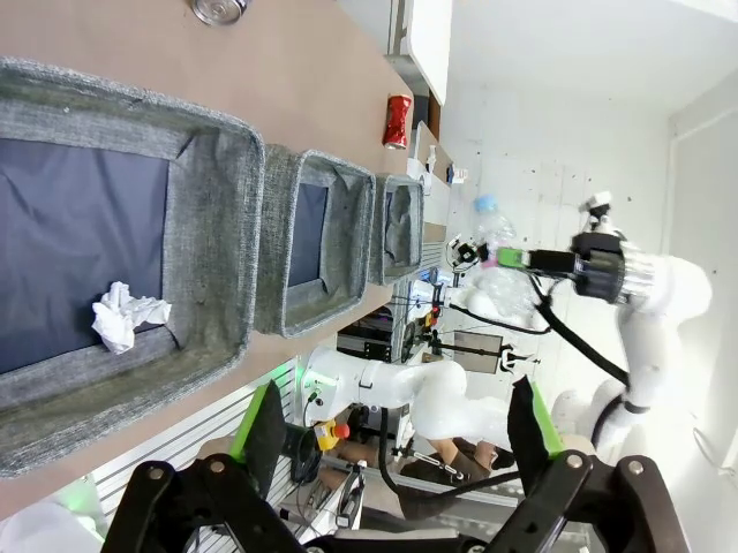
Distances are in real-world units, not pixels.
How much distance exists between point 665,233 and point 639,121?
0.965m

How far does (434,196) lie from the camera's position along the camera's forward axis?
2.426 meters

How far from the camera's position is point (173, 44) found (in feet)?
1.034

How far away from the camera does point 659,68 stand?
2096 mm

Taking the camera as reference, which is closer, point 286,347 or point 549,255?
point 549,255

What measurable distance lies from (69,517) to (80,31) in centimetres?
53.0

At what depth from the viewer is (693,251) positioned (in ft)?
7.814

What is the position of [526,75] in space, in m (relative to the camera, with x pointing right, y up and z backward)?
(1.231, 1.672, -2.929)

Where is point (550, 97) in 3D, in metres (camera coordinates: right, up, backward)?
(1.498, 1.571, -3.082)

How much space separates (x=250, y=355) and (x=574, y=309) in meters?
3.272

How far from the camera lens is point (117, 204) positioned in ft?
0.975

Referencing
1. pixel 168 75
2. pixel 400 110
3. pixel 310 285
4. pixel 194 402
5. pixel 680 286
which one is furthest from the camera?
pixel 400 110

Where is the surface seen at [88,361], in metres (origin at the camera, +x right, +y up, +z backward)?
(-0.235, -0.065, -0.283)

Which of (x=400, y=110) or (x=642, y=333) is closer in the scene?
(x=642, y=333)

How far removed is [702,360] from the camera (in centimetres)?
204.4

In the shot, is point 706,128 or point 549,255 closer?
point 549,255

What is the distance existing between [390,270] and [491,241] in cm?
46.6

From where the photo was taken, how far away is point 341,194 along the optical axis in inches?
27.22

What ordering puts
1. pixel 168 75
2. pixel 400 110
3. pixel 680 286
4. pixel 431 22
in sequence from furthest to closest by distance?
pixel 431 22 → pixel 400 110 → pixel 680 286 → pixel 168 75

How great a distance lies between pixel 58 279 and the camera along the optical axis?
251mm

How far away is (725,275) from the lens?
1.904m

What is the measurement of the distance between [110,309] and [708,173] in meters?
3.257

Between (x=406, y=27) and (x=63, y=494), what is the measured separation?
50.50 inches
